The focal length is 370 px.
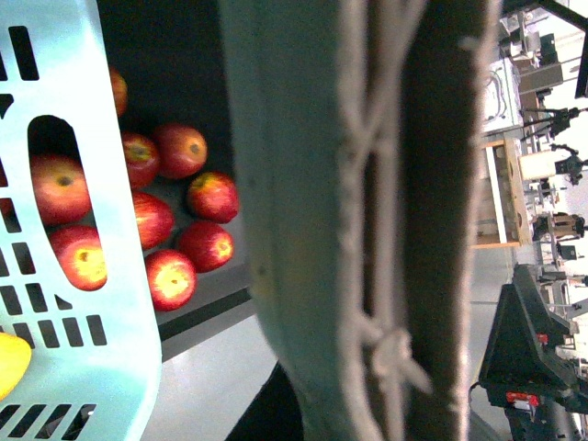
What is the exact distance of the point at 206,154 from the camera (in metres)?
0.465

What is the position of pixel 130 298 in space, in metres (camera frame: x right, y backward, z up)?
(-0.095, -0.213, -0.042)

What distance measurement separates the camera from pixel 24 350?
0.223 m

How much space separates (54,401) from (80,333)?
0.130ft

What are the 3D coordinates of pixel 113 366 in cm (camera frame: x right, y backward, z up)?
(-11.3, -22.8, -8.8)

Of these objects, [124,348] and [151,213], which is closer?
[124,348]

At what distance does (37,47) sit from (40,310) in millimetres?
153

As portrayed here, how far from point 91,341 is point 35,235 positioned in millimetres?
73

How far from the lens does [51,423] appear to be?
20.7 cm

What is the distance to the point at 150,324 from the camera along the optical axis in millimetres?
219

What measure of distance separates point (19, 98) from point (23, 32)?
0.127 ft

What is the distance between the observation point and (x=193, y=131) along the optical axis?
0.448 m

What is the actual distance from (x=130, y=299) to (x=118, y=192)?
0.064 meters

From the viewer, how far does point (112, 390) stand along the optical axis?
217 millimetres

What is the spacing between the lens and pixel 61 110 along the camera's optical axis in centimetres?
18.1

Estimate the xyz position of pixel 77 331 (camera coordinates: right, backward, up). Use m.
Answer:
(-0.137, -0.231, -0.067)

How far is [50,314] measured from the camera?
22.4 centimetres

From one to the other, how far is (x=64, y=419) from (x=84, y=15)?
21.2cm

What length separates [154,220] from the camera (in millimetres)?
398

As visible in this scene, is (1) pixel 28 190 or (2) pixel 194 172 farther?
(2) pixel 194 172

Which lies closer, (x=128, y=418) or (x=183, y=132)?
(x=128, y=418)
